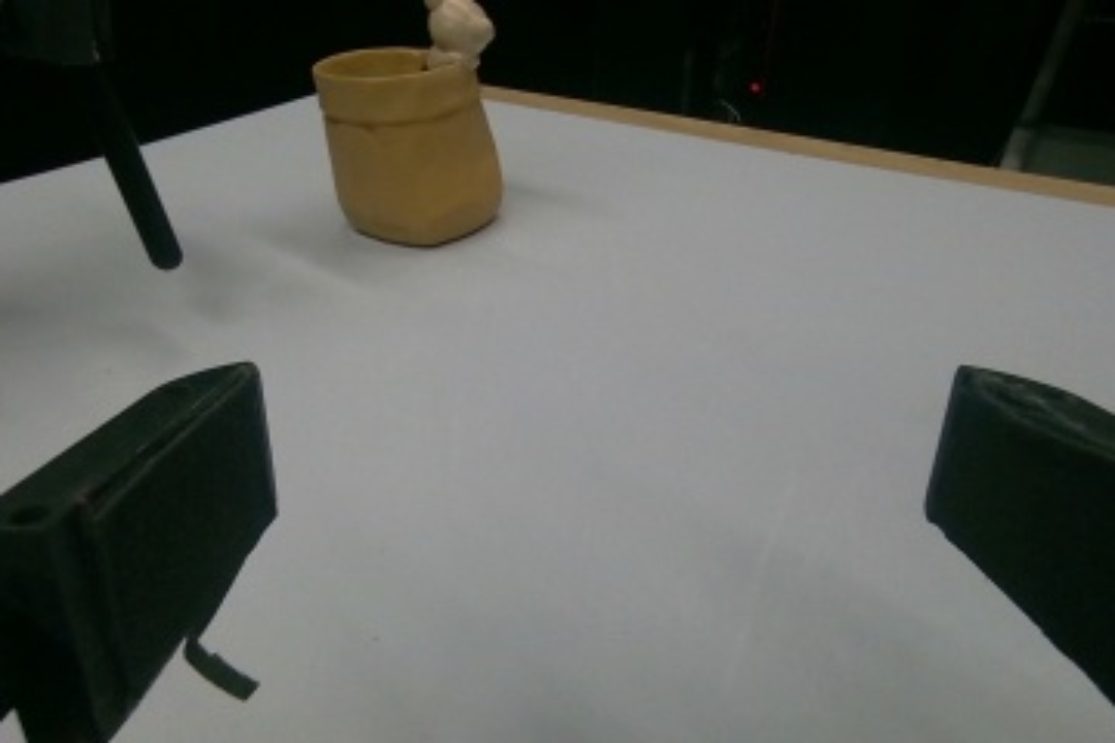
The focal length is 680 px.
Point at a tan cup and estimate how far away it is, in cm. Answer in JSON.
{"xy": [410, 143], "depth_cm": 29.9}
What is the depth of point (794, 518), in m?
0.179
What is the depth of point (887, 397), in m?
0.217
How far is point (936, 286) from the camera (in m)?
0.272
